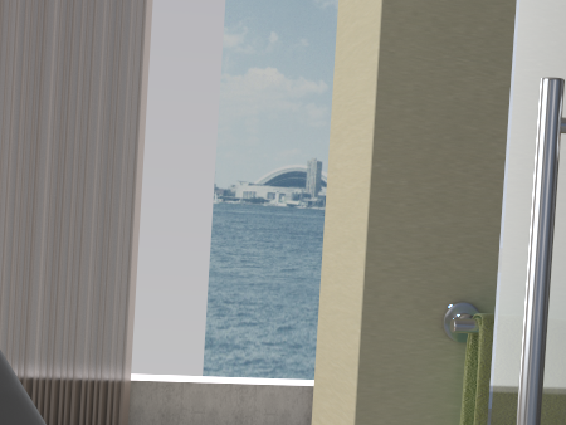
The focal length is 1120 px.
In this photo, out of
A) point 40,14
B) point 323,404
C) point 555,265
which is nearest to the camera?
point 555,265

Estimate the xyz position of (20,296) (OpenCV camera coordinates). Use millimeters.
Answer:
(-1124, 359, 4762)

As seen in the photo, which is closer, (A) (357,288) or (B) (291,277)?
(A) (357,288)

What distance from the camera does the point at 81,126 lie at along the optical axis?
15.7ft

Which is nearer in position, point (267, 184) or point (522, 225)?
point (522, 225)

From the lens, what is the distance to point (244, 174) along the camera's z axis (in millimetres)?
35896

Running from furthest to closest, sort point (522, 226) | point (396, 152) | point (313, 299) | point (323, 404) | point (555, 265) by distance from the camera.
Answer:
point (313, 299) > point (323, 404) > point (396, 152) > point (522, 226) > point (555, 265)

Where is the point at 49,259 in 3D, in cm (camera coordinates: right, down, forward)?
(-100, 20, 477)

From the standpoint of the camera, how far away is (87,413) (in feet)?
15.8

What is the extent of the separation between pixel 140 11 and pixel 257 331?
31178mm

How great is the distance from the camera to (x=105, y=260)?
4.82 m

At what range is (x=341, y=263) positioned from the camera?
1323 mm

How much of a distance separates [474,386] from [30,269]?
3.75 m

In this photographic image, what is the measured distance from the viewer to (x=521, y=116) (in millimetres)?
901

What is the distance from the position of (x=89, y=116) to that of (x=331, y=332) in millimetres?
3593

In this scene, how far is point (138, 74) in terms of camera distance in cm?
486

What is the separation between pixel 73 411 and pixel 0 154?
45.2 inches

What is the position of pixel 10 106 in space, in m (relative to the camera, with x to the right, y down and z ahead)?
(-1.16, -0.45, 4.76)

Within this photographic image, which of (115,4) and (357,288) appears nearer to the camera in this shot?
(357,288)

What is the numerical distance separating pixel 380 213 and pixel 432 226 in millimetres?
62

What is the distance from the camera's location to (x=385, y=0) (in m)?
1.23

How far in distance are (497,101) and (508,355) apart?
1.43 ft

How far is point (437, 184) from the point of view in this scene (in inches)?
48.9
